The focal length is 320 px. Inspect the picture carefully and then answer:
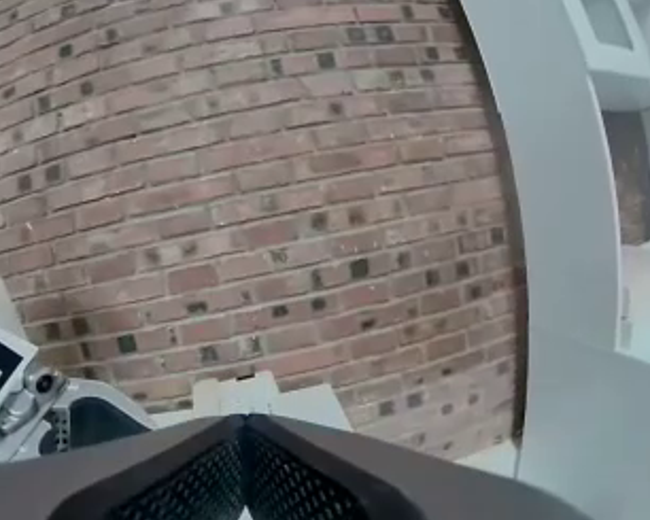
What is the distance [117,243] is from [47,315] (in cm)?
25.0

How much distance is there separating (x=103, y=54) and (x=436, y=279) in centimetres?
92.9

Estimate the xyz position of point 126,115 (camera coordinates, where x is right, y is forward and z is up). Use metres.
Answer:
(-0.410, 0.561, 0.315)

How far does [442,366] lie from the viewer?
2.594ft

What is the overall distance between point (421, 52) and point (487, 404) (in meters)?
0.931

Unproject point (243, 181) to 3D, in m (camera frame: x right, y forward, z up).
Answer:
(-0.165, 0.636, 0.164)

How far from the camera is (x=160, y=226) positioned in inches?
23.64

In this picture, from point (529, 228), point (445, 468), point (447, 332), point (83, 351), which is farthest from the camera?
point (447, 332)

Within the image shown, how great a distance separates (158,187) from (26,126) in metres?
0.371

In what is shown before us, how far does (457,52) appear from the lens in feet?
2.411

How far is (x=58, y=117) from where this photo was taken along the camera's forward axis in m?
0.520

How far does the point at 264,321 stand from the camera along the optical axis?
67.1 centimetres

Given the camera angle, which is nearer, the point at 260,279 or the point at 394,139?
the point at 260,279

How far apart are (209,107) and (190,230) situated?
267mm

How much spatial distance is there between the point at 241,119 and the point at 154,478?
0.677 m

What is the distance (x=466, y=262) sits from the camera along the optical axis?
77.8 centimetres

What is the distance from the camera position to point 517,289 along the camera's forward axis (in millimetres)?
827

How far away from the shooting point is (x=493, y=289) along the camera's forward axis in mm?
807

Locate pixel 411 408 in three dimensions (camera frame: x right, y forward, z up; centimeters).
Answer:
(22.7, 78.2, -37.2)

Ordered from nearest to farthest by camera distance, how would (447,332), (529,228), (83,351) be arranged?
1. (83,351)
2. (529,228)
3. (447,332)

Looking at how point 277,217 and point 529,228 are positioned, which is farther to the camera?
point 529,228

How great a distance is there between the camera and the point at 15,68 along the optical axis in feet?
1.552

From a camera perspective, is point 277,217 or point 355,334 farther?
point 355,334
